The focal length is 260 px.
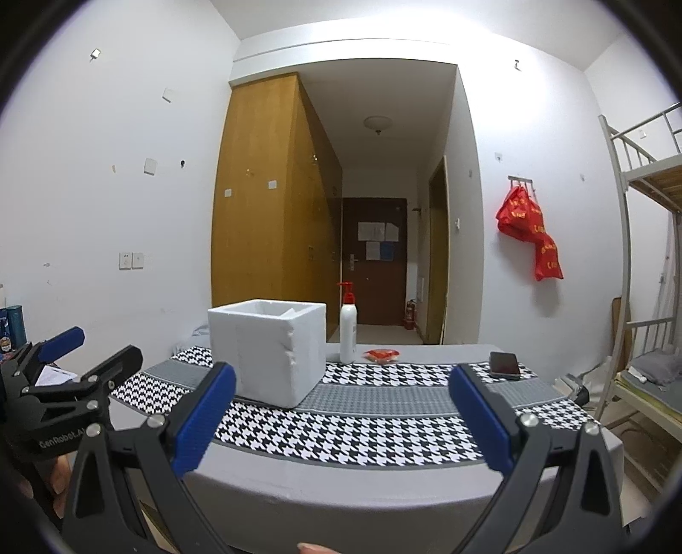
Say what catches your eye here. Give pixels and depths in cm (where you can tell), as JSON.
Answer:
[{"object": "white pump bottle", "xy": [348, 328], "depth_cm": 61.9}, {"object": "dark phone", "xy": [505, 364], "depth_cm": 53.6}, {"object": "bunk bed", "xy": [643, 273]}, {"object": "white foam box", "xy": [266, 351], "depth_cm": 40.6}, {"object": "table", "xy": [383, 481], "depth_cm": 24.1}, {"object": "small red soft packet", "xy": [381, 355], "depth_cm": 63.3}]

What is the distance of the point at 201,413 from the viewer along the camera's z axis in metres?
0.08

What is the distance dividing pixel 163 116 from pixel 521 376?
1990 mm

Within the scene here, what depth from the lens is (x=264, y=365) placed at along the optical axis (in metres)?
0.41

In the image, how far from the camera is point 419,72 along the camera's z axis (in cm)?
147.6

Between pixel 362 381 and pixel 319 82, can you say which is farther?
pixel 319 82

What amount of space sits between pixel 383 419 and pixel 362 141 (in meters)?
3.38

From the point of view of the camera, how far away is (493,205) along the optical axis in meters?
1.35

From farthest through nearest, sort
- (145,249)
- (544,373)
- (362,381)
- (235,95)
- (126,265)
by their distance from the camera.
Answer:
(235,95), (544,373), (145,249), (126,265), (362,381)

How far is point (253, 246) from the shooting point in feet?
5.59

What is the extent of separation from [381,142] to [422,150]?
0.59 m

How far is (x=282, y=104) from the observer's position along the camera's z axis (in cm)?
157.8

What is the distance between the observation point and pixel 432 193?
9.285 ft

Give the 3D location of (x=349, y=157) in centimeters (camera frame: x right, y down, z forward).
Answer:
(12.5, -199.0, 358.4)

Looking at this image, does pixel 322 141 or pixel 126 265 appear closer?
pixel 126 265

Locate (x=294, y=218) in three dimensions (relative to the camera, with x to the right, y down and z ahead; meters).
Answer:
(-0.347, -0.529, 1.876)

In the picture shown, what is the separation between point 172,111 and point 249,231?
102.7cm

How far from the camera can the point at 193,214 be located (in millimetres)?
1503
